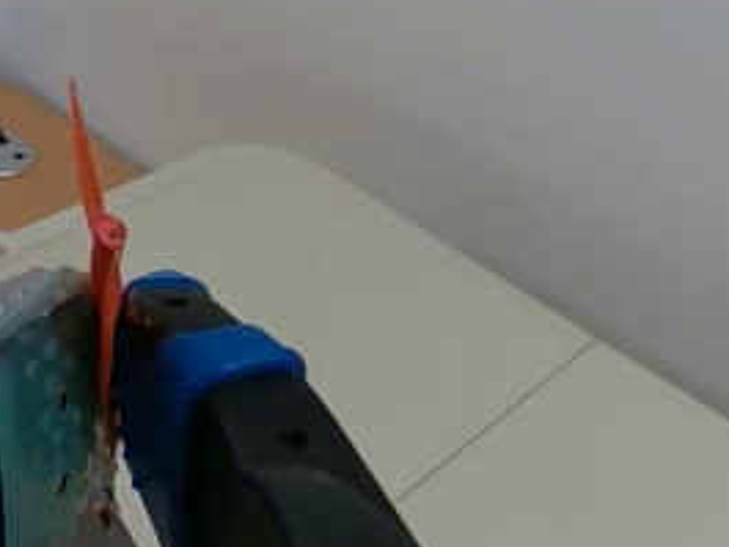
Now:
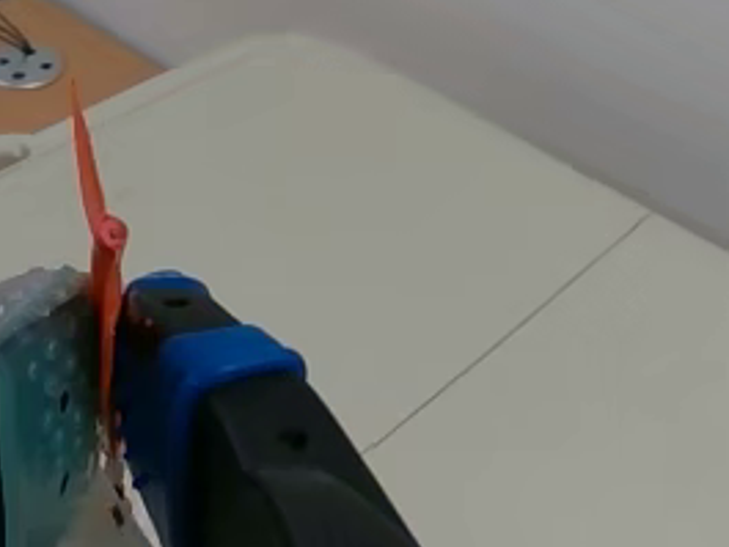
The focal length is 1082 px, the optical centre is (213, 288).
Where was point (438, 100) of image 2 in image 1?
[398, 219]
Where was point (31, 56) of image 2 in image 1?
[5, 145]
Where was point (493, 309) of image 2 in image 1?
[444, 426]
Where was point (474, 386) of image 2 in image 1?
[423, 501]
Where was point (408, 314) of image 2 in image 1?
[362, 428]
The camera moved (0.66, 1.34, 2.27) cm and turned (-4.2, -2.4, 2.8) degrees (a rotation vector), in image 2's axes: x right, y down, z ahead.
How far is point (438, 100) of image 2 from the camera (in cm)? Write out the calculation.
Same point in image 1: (398, 219)
Lens distortion: small
Corrected for the turn = (398, 219) rotated by (4.2, 2.4, -2.8) degrees = (441, 128)
Shift in y = 128 - 100 = 28 px
Pixels from centre = 128 - 288 = -160 px
Depth = (focal length * move down - pixels from centre * move ahead) / shift = (1082 * 1.34 - (-160) * 2.27) / 28 = (1449.88 - (-363.2)) / 28 = 1813.08 / 28 = 64.8 cm
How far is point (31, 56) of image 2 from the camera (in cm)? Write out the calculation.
Same point in image 1: (5, 145)
Lens distortion: small
Corrected for the turn = (5, 145) rotated by (4.2, 2.4, -2.8) degrees = (41, 74)
Shift in y = 74 - 56 = 18 px
Pixels from centre = 74 - 288 = -214 px
Depth = (focal length * move down - pixels from centre * move ahead) / shift = (1082 * 1.34 - (-214) * 2.27) / 18 = (1449.88 - (-485.78)) / 18 = 1935.66 / 18 = 107.5 cm
